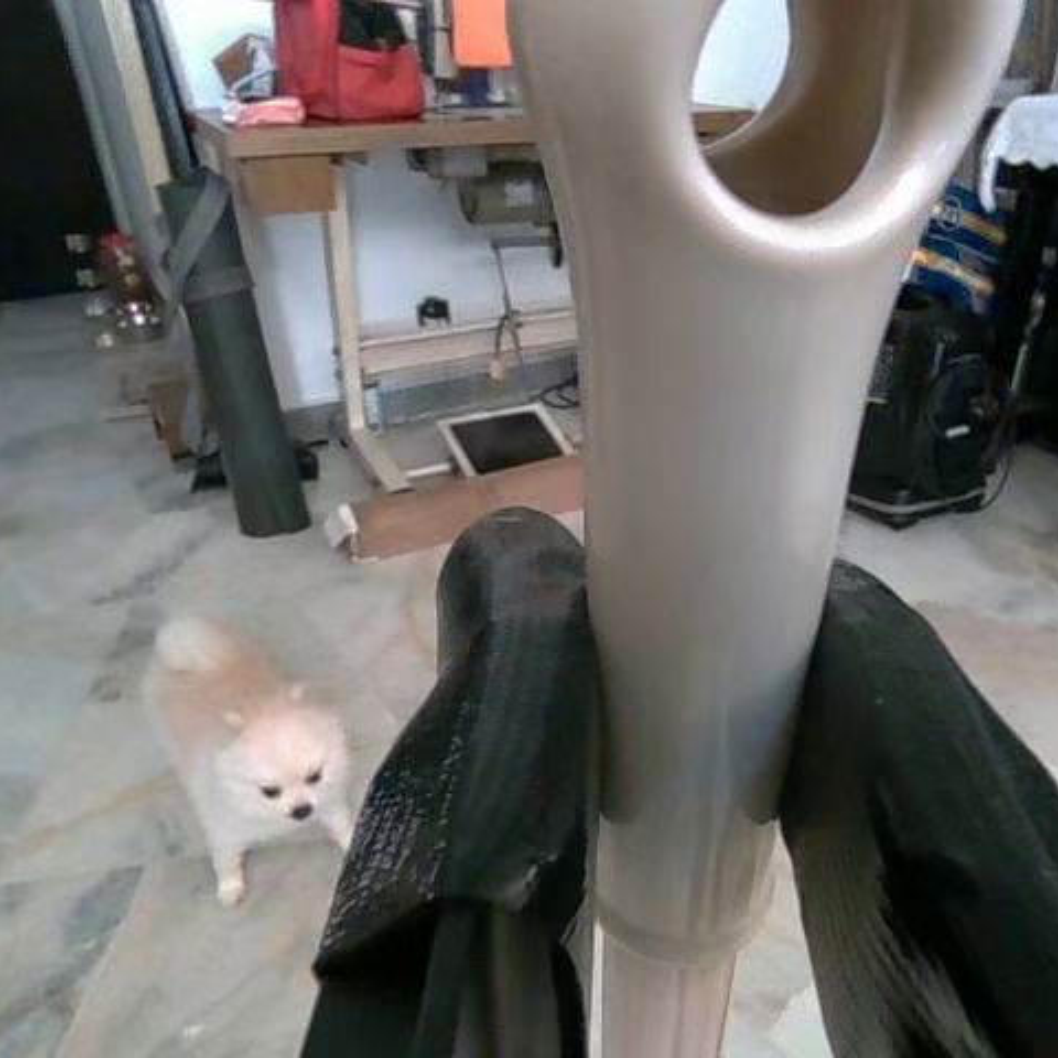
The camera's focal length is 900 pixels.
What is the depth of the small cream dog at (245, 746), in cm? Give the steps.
Actual size ≈ 16.8 cm
Opposite edges: (179, 770), (333, 715)
Apparent size = sqrt((333 - 179)^2 + (770 - 715)^2) = 164 px
Distance = focal length * actual size / apparent size = 900 * 16.8 / 164 = 92.2 cm
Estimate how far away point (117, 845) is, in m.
1.048
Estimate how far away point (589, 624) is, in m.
0.081
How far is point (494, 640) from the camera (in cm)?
7.8
